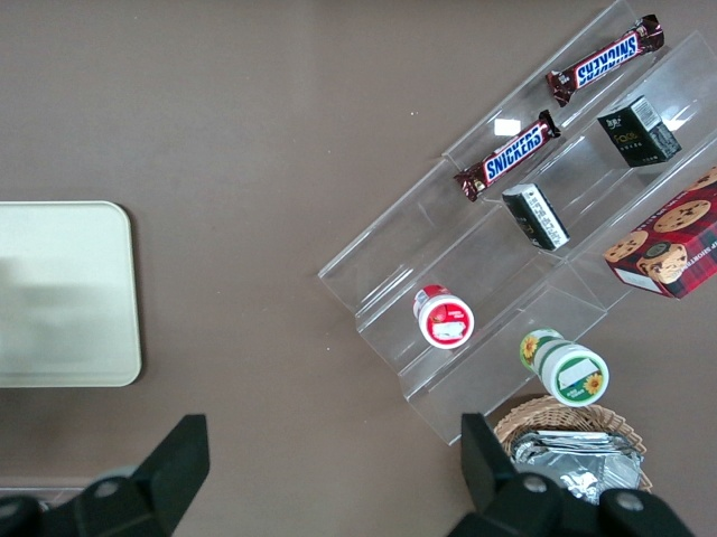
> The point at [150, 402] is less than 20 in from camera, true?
nope
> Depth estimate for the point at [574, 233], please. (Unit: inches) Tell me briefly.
Somewhere near 23.3 in.
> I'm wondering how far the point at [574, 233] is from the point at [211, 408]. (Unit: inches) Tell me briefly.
I get 22.1 in.
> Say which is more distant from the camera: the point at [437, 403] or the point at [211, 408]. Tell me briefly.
Looks like the point at [211, 408].
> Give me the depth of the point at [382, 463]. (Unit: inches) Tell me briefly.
25.8 in.
